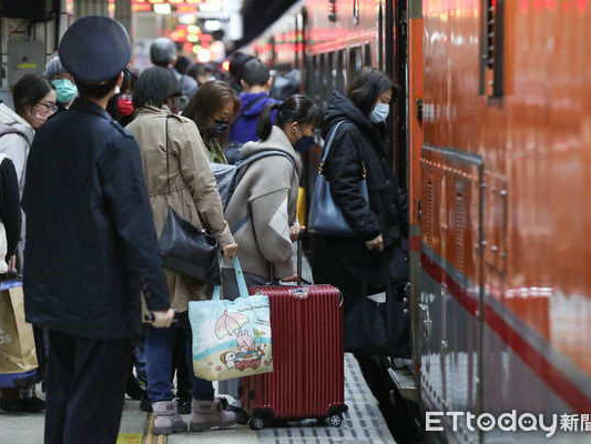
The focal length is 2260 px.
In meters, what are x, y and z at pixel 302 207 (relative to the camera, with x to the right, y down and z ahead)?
(0.06, -0.15, 22.02)

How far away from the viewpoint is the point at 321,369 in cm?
1170

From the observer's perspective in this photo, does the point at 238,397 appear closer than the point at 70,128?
No

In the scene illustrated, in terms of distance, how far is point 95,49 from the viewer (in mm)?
8336

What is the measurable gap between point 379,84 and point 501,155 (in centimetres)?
570

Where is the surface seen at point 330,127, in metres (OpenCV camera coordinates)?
(0.20, -0.54, 12.89)

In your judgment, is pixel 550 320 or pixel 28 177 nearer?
pixel 550 320

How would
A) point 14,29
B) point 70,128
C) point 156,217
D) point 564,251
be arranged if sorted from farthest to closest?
point 14,29, point 156,217, point 70,128, point 564,251

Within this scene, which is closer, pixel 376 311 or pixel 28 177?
pixel 28 177

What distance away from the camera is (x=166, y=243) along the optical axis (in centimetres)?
1101

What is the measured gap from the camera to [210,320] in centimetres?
1086

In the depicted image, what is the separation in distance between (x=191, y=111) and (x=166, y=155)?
4.08 feet

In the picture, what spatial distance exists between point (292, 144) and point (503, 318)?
18.3 ft

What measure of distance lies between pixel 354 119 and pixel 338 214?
0.54 meters

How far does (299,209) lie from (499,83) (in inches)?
584

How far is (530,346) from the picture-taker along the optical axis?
612cm

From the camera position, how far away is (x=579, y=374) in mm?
5180

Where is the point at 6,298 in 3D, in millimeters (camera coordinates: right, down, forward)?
(-1481, 389, 11562)

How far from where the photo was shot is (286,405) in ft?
38.3

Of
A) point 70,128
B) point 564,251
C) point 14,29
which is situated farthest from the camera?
point 14,29

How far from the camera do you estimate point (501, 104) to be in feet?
22.8

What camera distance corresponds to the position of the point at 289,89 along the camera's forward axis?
26.2 metres

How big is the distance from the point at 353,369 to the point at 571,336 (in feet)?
32.3
